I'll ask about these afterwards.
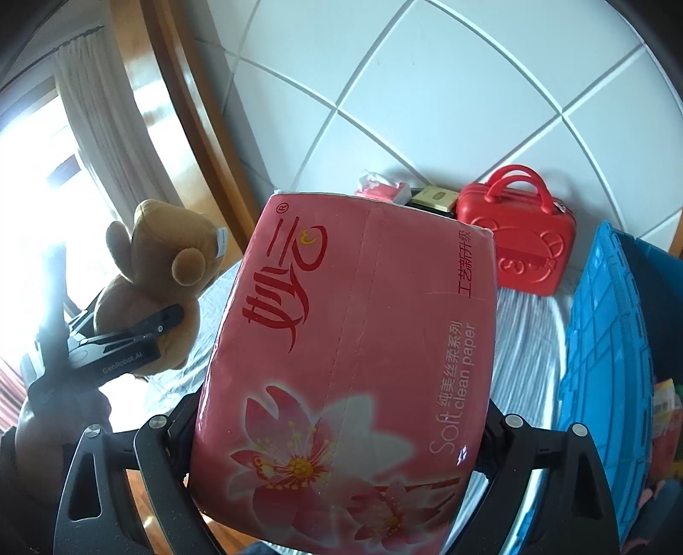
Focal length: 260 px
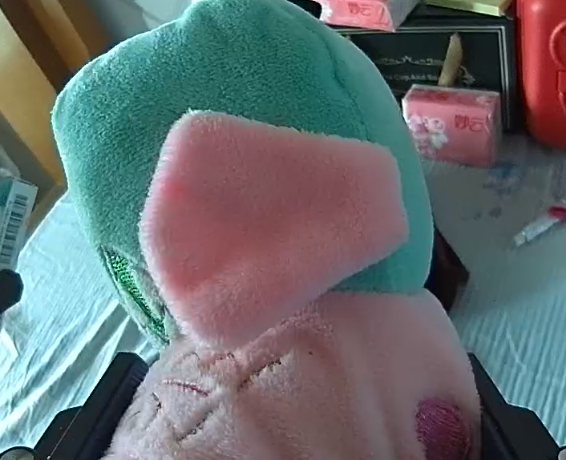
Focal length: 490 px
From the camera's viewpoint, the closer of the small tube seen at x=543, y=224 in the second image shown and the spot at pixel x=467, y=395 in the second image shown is the spot at pixel x=467, y=395 in the second image shown.
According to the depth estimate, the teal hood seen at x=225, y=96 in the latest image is ninety-five millimetres from the camera.
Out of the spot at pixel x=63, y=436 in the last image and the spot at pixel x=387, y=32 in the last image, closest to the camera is the spot at pixel x=63, y=436 in the last image.
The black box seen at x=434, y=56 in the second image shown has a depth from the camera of five hundred sixty-nine millimetres.
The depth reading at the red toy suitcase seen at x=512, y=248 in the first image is four hundred eighty millimetres.
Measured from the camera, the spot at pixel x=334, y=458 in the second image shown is seventy-one millimetres away.
